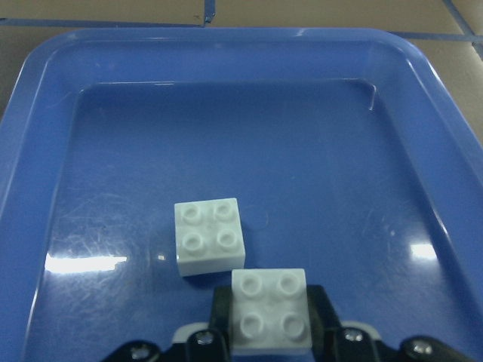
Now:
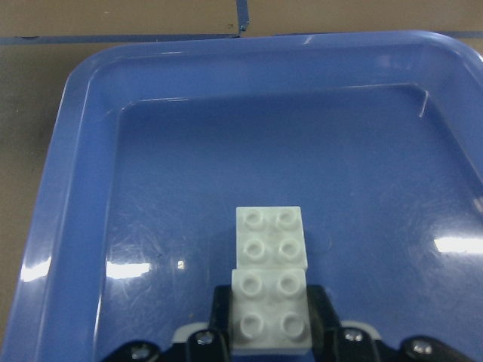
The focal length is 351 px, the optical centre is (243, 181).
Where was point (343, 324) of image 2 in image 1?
on the gripper
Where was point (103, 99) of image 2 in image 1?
[61, 81]
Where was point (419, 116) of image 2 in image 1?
[370, 109]
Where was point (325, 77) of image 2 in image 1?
[280, 69]
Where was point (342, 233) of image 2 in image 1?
[280, 213]
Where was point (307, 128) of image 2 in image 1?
[259, 116]
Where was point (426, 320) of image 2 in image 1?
[349, 293]
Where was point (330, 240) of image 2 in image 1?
[268, 219]
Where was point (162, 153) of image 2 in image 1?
[117, 134]
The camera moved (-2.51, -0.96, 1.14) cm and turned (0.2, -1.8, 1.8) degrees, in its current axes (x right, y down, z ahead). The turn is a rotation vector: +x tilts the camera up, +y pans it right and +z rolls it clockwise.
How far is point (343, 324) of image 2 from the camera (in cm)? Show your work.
Same point in image 1: it moves with the camera, so can't triangulate
Depth ≈ 12.3 cm
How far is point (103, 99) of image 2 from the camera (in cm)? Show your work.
Same point in image 1: (61, 81)
Lens distortion: small
Corrected for the turn = (61, 81) rotated by (-0.2, 1.8, -1.8) degrees = (72, 89)
Shift in x = 72 − 103 = -31 px
Pixels from centre = 72 − 243 = -171 px
Depth = (focal length × move right − pixels from centre × move ahead) ÷ shift = (351 × (-2.51) − (-171) × 1.14) ÷ (-31) = (-881.01 − (-194.94)) ÷ (-31) = -686.07 ÷ (-31) = 22.1 cm
